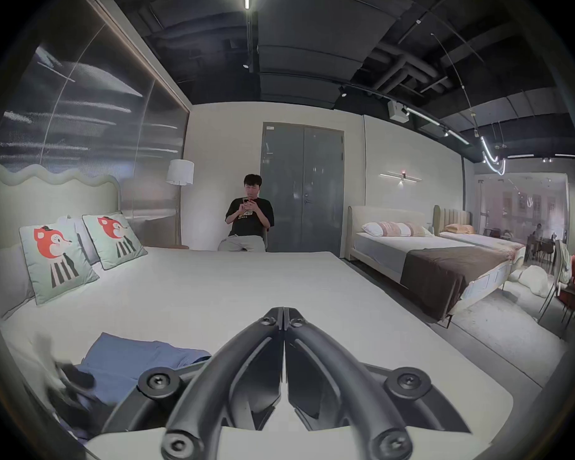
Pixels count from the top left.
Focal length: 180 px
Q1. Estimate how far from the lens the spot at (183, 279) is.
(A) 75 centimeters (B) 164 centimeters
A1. A

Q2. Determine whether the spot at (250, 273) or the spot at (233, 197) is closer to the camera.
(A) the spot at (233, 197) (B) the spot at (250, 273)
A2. B

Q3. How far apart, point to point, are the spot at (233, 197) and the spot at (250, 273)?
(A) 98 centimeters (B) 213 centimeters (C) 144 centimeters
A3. B

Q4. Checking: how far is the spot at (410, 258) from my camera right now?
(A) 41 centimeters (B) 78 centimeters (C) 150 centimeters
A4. C

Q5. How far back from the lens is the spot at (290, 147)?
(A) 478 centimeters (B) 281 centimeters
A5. B

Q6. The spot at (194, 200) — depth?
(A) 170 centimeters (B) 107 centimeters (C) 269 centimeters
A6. C

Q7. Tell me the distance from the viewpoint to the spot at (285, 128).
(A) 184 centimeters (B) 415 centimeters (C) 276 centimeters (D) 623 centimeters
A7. C

